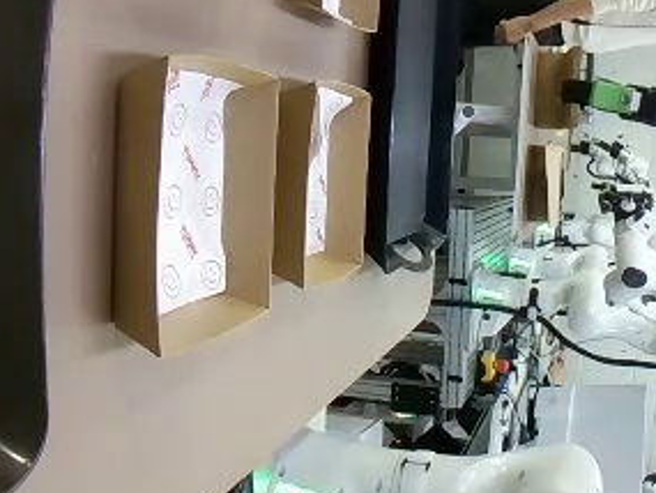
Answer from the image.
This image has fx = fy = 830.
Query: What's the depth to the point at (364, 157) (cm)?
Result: Roughly 73.1 cm.
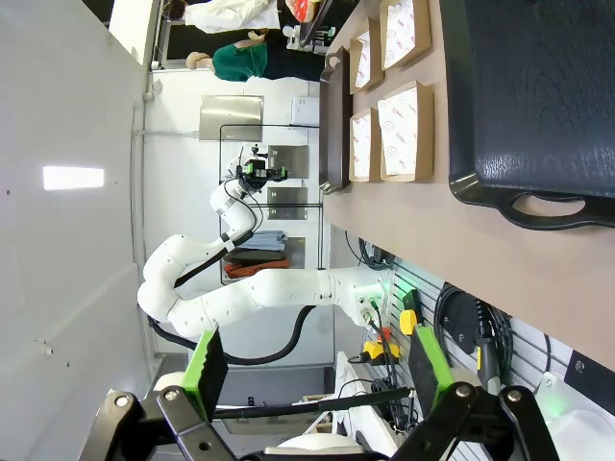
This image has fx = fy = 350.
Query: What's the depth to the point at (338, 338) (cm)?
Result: Roughly 426.4 cm.
